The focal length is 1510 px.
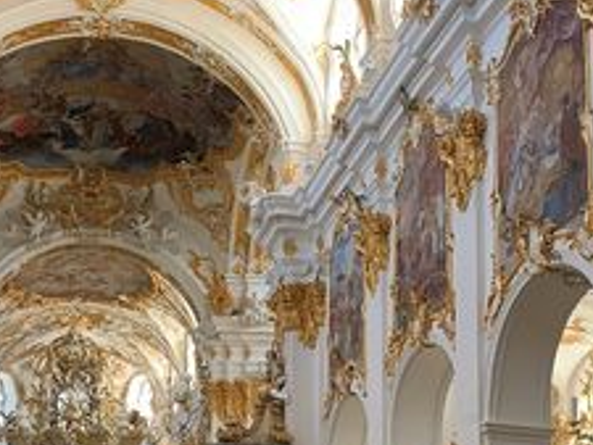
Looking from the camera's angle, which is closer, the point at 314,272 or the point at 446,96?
the point at 446,96

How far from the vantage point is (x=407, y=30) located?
15962 mm

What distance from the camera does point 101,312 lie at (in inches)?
1711

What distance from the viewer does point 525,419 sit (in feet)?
44.9

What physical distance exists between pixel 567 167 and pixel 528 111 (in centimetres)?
106

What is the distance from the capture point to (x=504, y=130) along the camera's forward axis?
1360 centimetres

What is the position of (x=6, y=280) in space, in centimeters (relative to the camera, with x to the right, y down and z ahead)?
(-612, 121, 3157)

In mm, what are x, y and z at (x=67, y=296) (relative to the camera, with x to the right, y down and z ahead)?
(-5949, 1901, 38906)

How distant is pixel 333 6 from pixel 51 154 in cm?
932

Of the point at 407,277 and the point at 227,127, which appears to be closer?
the point at 407,277

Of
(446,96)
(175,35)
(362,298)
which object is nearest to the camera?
(446,96)

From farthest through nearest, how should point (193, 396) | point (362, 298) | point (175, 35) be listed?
point (193, 396)
point (175, 35)
point (362, 298)

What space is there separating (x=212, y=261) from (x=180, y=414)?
14990mm

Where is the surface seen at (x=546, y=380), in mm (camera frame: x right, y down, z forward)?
(2211, 1410, 13616)

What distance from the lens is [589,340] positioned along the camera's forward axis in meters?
25.7

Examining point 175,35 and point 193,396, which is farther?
point 193,396

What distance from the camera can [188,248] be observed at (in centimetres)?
3089

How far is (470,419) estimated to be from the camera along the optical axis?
14.0 meters

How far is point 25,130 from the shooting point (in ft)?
89.9

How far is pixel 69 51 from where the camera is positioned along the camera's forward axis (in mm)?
24395

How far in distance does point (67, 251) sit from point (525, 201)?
20247 mm

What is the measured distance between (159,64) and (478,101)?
1122 cm

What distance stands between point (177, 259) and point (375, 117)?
45.5ft
